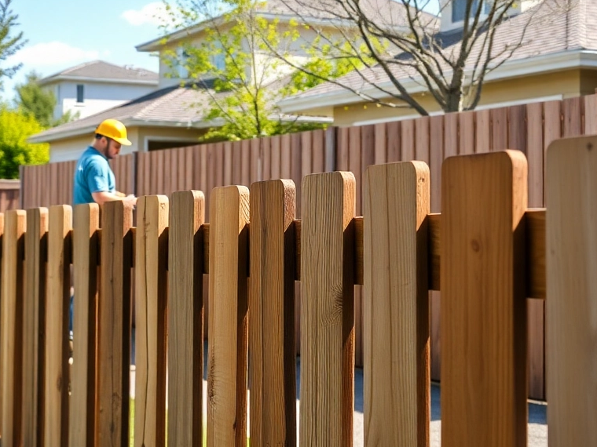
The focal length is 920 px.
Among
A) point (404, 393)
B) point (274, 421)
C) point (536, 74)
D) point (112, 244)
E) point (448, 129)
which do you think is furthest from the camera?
point (536, 74)

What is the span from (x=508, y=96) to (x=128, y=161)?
17.6 feet

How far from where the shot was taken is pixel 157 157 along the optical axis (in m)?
11.0

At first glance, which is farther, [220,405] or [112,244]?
[112,244]

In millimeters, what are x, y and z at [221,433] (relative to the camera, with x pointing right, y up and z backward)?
(-237, -642, -2788)

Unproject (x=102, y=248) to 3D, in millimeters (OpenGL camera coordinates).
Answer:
(-771, -100, -3572)

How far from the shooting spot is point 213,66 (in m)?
21.5

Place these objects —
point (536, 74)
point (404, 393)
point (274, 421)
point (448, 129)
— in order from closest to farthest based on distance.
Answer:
1. point (404, 393)
2. point (274, 421)
3. point (448, 129)
4. point (536, 74)

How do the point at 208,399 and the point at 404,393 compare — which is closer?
the point at 404,393

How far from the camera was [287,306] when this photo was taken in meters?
2.49

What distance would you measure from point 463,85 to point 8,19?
1000 inches

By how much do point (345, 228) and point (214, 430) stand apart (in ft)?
3.04

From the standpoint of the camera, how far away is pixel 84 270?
3.74m

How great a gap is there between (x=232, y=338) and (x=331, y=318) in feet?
1.77

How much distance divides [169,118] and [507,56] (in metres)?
12.2

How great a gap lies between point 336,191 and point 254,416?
75cm

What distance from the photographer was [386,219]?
6.83 feet

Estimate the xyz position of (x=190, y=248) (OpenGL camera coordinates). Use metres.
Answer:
(-0.35, -0.08, -2.94)

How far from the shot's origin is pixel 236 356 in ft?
8.97

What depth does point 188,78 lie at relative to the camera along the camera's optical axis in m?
24.7

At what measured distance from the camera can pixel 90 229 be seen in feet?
12.1

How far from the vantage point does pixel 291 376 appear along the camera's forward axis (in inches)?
99.5

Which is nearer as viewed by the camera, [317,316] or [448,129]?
[317,316]
